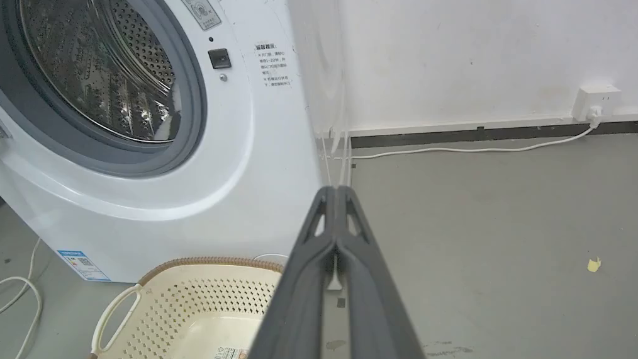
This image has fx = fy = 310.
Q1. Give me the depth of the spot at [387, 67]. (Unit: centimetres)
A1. ~83.1 centimetres

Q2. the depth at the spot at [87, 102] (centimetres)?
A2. ~56.6 centimetres

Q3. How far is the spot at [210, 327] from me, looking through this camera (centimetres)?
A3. ~60.5 centimetres

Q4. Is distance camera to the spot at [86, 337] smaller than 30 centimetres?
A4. no

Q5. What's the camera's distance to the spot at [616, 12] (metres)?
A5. ~0.685 metres

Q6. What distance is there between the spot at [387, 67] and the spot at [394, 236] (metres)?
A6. ~0.454 metres

